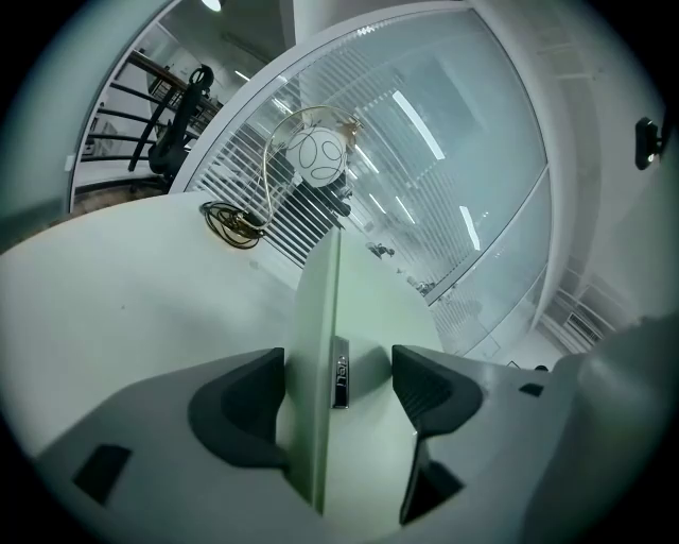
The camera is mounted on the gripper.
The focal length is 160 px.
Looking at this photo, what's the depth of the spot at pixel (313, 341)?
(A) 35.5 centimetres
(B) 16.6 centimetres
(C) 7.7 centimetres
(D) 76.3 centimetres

C

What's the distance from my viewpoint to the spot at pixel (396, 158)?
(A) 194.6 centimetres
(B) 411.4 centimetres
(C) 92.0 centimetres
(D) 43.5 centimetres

D

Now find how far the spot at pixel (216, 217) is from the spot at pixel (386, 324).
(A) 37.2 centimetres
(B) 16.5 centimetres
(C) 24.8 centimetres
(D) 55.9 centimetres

A

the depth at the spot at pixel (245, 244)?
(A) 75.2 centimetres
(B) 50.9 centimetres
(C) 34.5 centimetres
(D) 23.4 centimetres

C

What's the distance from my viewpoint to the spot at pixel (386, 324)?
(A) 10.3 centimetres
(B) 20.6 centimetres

A

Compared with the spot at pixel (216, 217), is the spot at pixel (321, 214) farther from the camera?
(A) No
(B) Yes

B

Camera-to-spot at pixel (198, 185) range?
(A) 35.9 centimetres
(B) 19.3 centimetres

A

